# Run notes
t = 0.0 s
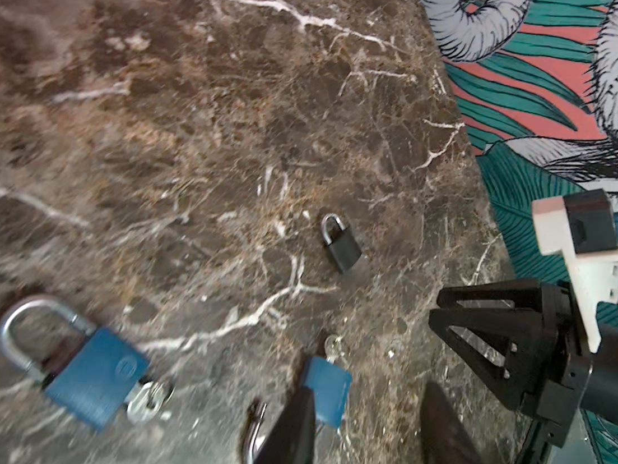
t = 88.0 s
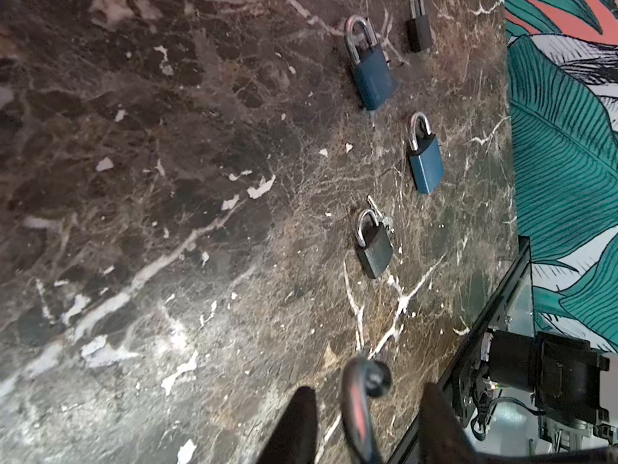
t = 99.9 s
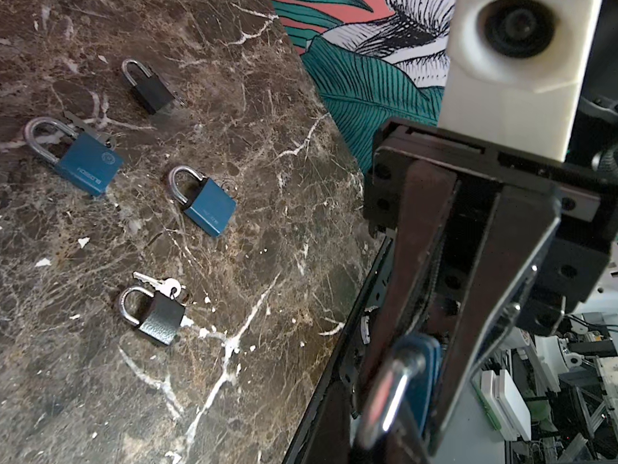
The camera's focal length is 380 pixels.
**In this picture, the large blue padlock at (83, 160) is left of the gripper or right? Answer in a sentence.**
The large blue padlock at (83, 160) lies to the gripper's left.

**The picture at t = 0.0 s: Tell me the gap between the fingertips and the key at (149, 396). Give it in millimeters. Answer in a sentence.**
From the fingertips, the distance to the key at (149, 396) comes to 188 mm.

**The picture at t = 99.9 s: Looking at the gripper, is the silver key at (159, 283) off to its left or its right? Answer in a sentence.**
To bring the tool in line with the silver key at (159, 283), nudge it left.

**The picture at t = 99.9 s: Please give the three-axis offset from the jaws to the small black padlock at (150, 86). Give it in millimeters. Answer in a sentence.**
Measured from the fingertips in the gripper frame, the small black padlock at (150, 86) lies 201 mm to the left, 5 mm up and 309 mm forward.

